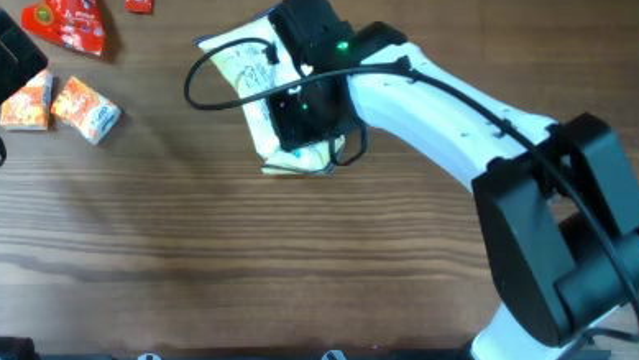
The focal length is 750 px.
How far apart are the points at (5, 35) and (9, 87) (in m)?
0.048
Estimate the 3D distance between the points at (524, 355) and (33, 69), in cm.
47.8
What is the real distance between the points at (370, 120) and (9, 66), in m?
0.317
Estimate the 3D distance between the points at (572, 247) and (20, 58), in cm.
47.1
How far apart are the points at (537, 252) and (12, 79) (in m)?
0.444
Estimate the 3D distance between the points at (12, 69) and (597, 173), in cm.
46.6
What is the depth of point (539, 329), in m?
0.482
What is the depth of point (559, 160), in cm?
49.3
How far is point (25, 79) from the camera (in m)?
0.665
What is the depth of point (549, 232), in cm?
45.6
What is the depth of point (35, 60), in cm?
68.2
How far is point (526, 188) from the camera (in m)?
0.454
